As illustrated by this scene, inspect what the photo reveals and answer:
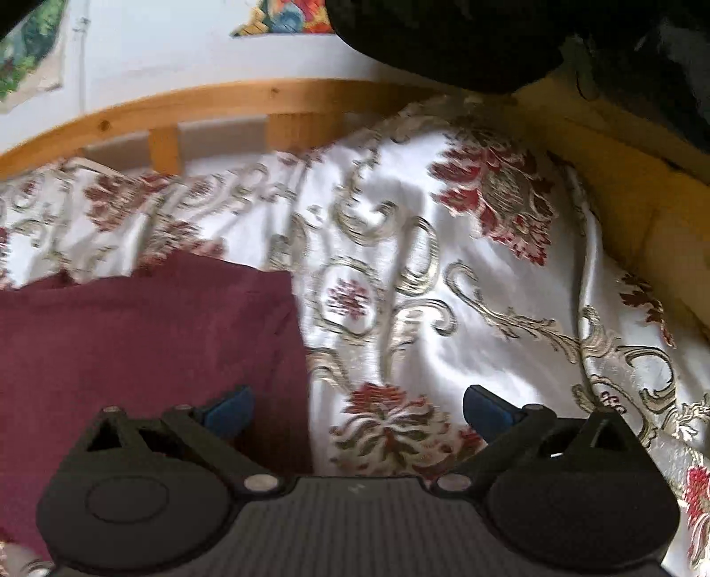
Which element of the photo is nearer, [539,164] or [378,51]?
[378,51]

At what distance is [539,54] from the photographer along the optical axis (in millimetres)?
192

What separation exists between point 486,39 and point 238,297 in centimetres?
30.1

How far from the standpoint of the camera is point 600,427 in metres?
0.07

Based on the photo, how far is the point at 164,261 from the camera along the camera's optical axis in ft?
0.90

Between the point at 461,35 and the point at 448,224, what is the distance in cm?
17.2

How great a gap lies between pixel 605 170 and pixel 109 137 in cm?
70.2

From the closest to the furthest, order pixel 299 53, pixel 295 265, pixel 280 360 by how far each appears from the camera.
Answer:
1. pixel 280 360
2. pixel 295 265
3. pixel 299 53

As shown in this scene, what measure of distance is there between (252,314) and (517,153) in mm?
326

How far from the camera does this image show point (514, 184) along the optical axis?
0.30 m

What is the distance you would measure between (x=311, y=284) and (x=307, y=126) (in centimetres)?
30.3

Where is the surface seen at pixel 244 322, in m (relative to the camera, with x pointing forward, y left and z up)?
(0.237, 0.085, -0.011)

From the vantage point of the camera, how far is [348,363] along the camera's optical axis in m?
0.23

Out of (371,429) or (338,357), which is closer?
(371,429)

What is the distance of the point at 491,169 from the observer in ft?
0.98

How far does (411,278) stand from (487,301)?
6.3 centimetres

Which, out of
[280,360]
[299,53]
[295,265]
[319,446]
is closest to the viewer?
[319,446]

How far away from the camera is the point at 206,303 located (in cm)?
24.5

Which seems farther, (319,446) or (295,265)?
(295,265)

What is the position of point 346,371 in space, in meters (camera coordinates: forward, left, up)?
(0.229, 0.008, -0.044)

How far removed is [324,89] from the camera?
41.0cm

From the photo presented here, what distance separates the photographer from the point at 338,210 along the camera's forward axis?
326 mm

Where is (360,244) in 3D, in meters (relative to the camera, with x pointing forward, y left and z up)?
(0.298, -0.002, 0.058)
